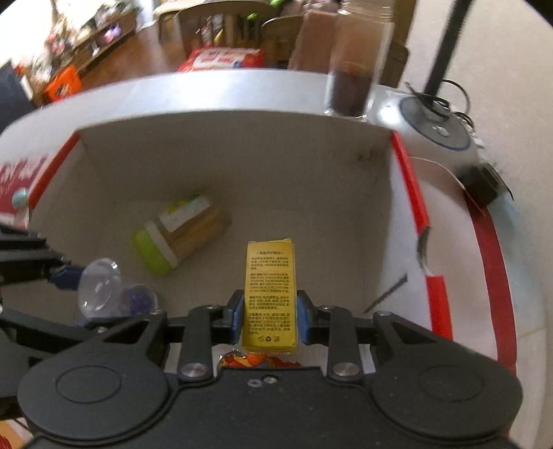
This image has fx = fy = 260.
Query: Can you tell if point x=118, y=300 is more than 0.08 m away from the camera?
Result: Yes
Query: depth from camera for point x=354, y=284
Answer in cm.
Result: Around 21.1 cm
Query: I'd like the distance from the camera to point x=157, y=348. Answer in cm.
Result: Around 6.8 cm
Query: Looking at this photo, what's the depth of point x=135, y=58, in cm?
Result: Around 211.5 cm
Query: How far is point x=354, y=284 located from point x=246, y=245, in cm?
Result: Around 10.1 cm
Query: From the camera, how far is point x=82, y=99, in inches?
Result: Around 15.6 in
